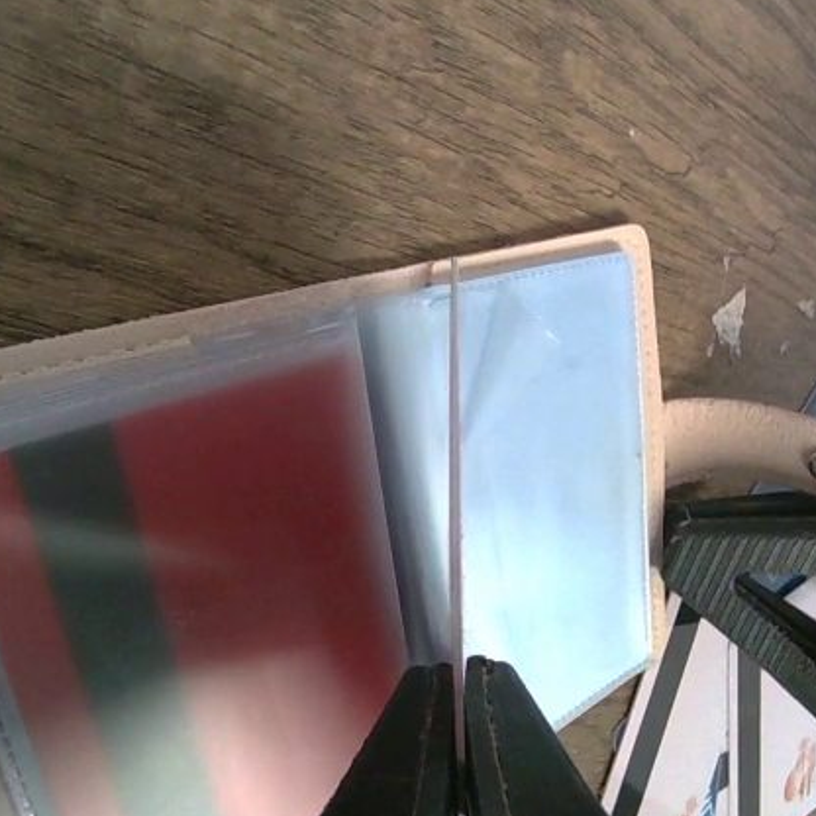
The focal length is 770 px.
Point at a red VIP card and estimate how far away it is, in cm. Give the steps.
Pixel: (179, 563)
Edges: (13, 700), (394, 590)
Apparent size = √((394 − 13)² + (700 − 590)²) = 397 px
Real size ≈ 5.7 cm
Distance from the camera = focal length × real size / apparent size = 770 × 5.7 / 397 = 11.1 cm
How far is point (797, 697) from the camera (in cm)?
17.2
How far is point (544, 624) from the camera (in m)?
0.154
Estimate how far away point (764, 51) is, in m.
0.189
